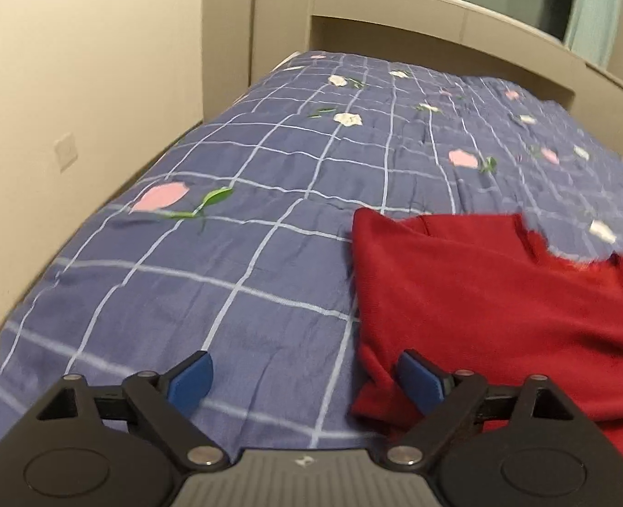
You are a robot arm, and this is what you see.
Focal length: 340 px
Operator: Does point (229, 371) fall at a range of less than 6.7 centimeters from the camera? Return a boolean.
Robot: False
Operator: Determine the distance from point (26, 333) to point (49, 199). Answer in centimetres. Round it. Answer in a sentence.
Robot: My estimate is 92 centimeters.
Operator: What depth does the camera see point (512, 128) at? Answer in centimetres. Round it. Answer in a sentence.
Robot: Point (512, 128) sits about 61 centimeters away.
Operator: What's the camera's distance to point (20, 218)? Answer in centimetres. Round it. Tell me briefly.
Robot: Approximately 70 centimeters.
Operator: In this picture, how far from the camera is point (56, 272)? Answer in centimetres. Round it. Tell me briefly.
Robot: About 20 centimeters from the camera.
Operator: I'm trying to tell which is farther from the camera, point (49, 199) or point (135, 259). Answer in a sentence.
Robot: It would be point (49, 199).
Operator: depth from camera for point (26, 333)
Answer in centimetres. Round it. Tell me briefly.
Robot: Estimated at 16 centimeters.
Operator: How far is point (512, 128) from point (56, 272)? Answer in centimetres. Round it. Tell me briefly.
Robot: Approximately 80 centimeters.
